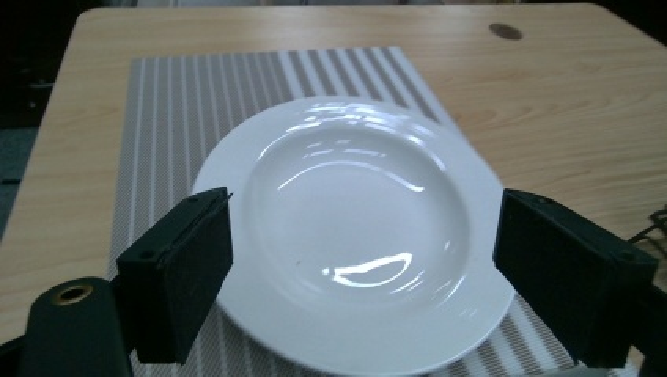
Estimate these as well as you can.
Which is the more distant of the glossy round white plate at (x=357, y=236) and the striped placemat at (x=181, y=101)?
[1] the glossy round white plate [2] the striped placemat
Answer: 2
Of point (x=408, y=80) and point (x=293, y=110), which one is farther from the camera?
[1] point (x=293, y=110) [2] point (x=408, y=80)
Answer: 2
Find which of point (x=327, y=106) and point (x=411, y=311) lies farther from the camera.
[1] point (x=327, y=106) [2] point (x=411, y=311)
Answer: 1
What's the range from the camera to point (x=318, y=198)?
[1] 250 millimeters [2] 137 millimeters [3] 459 millimeters [4] 840 millimeters
Answer: 1
